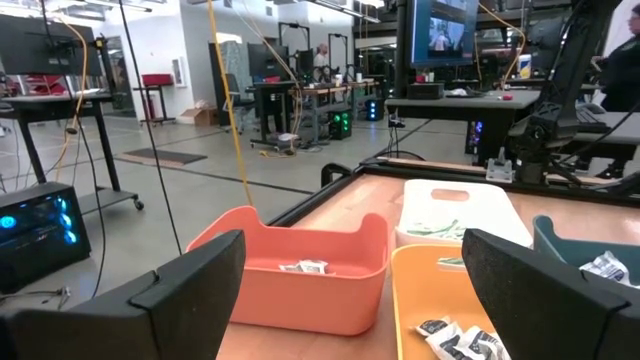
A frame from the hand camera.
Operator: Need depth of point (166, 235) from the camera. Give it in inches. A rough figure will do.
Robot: about 80 in
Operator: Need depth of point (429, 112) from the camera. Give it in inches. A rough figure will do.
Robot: about 43 in
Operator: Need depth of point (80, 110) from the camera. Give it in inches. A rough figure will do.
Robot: about 81 in
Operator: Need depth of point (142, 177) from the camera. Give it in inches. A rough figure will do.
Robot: about 121 in
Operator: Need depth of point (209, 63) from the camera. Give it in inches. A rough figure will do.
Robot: about 193 in
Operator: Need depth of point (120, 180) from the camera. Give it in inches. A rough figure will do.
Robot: about 120 in
